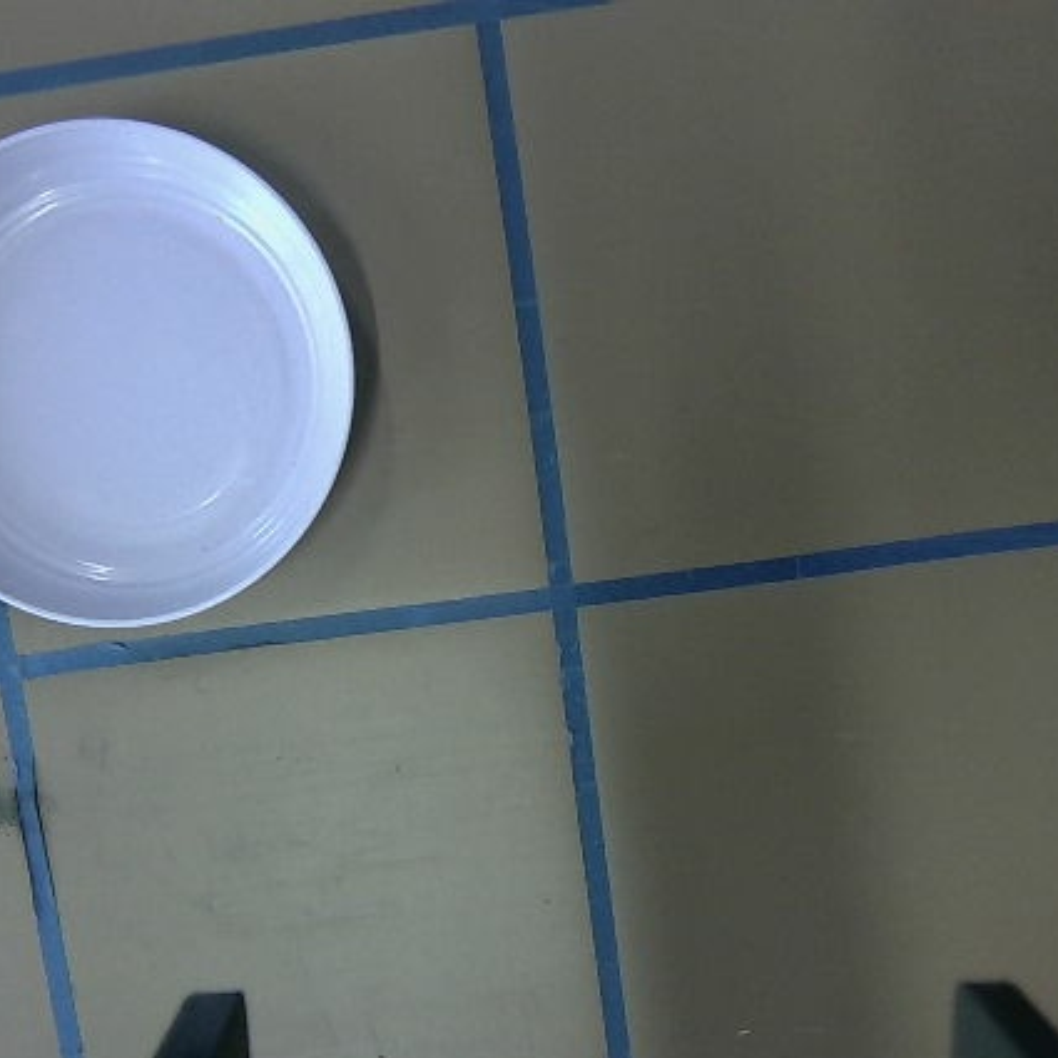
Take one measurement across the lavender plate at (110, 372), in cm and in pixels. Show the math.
Actual size ≈ 19.9 cm
Opposite edges: (88, 121), (124, 625)
Size in pixels = √((124 − 88)² + (625 − 121)²) = 505 px
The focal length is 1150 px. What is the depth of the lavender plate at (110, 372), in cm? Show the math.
Depth = focal length × actual size / size in pixels = 1150 × 19.9 / 505 = 45.3 cm
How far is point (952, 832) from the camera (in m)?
0.48
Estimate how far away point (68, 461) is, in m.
0.48
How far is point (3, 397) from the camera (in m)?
0.48
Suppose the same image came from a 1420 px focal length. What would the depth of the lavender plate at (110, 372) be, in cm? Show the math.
Depth = focal length × actual size / size in pixels = 1420 × 19.9 / 505 = 56.0 cm
